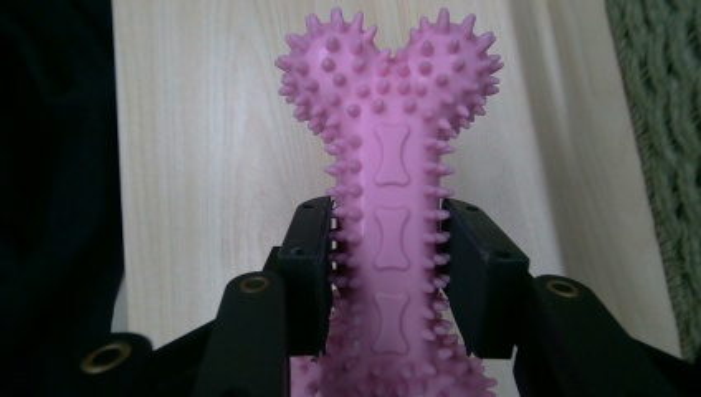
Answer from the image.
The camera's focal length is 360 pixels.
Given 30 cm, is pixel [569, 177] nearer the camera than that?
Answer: Yes.
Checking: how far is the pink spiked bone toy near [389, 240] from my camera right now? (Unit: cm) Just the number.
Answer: 7.6
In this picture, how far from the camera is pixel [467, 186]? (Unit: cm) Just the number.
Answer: 16.4
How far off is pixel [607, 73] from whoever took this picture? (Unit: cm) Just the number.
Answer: 16.6
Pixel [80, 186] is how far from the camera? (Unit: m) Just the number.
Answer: 0.227
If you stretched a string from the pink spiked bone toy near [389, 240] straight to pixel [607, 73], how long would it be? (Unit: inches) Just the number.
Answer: 6.2
